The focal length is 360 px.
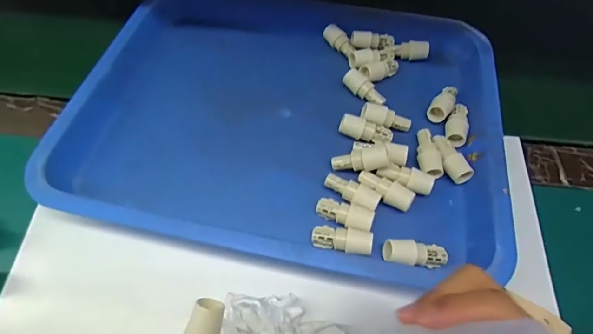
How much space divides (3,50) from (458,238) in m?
1.04

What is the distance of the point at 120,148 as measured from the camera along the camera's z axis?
360 mm

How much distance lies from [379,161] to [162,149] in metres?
0.22

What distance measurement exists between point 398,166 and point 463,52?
0.19 metres

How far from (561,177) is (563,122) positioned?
0.75 metres

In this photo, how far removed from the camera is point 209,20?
464 mm

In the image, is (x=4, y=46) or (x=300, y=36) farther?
(x=4, y=46)

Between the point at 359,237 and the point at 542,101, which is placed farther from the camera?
the point at 542,101

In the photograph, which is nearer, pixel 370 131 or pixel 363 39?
pixel 370 131

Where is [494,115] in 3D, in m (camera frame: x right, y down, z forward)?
(0.204, -0.053, 0.379)

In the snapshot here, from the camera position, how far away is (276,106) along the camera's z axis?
40.9 cm

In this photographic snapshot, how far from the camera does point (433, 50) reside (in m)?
0.45

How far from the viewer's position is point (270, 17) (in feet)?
1.54

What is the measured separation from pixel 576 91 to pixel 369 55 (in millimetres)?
736

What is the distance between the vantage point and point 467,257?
327 mm

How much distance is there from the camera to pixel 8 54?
855 mm

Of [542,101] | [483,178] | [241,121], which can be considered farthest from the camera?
[542,101]

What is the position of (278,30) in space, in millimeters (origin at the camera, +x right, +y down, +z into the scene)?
(-23, -174, 463)

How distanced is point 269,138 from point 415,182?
0.516ft

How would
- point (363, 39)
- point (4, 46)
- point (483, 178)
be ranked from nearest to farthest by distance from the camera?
1. point (483, 178)
2. point (363, 39)
3. point (4, 46)

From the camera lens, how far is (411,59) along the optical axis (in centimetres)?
45.5

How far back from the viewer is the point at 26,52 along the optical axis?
89.4 cm

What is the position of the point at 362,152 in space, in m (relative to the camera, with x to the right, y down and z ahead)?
(0.063, -0.014, 0.349)
